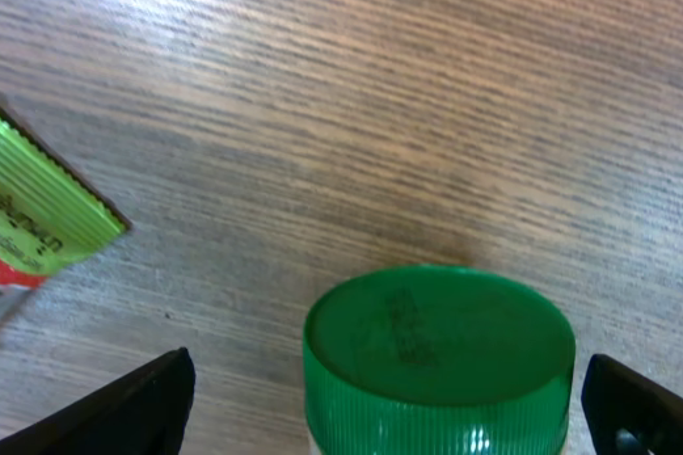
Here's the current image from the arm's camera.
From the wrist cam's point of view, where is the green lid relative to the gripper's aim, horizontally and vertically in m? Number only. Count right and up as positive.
0.012, 0.006
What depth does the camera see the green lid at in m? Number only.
0.094
